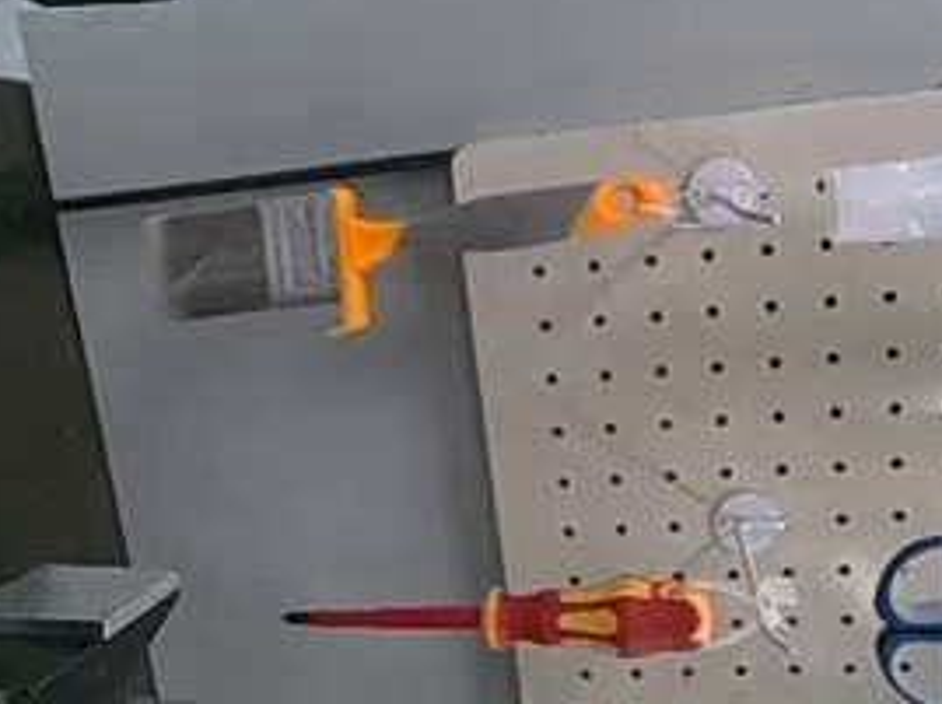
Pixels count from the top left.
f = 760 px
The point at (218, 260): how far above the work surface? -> Relative to the work surface, the height of the point at (218, 260) is 0.110 metres.
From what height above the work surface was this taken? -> The camera is 0.417 metres above the work surface.
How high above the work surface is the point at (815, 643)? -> Relative to the work surface, the height of the point at (815, 643) is 0.026 metres.
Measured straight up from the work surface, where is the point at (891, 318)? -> Measured up from the work surface, the point at (891, 318) is at 0.028 metres.
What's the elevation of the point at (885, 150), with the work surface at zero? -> The point at (885, 150) is 0.027 metres above the work surface.
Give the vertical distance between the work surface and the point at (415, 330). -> Relative to the work surface, the height of the point at (415, 330) is 0.000 metres.
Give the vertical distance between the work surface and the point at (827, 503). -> Measured up from the work surface, the point at (827, 503) is at 0.027 metres.
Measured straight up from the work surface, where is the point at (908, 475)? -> Measured up from the work surface, the point at (908, 475) is at 0.027 metres.
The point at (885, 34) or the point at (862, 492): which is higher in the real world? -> Of the point at (885, 34) and the point at (862, 492), the point at (862, 492) is higher.
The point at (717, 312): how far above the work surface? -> The point at (717, 312) is 0.027 metres above the work surface.
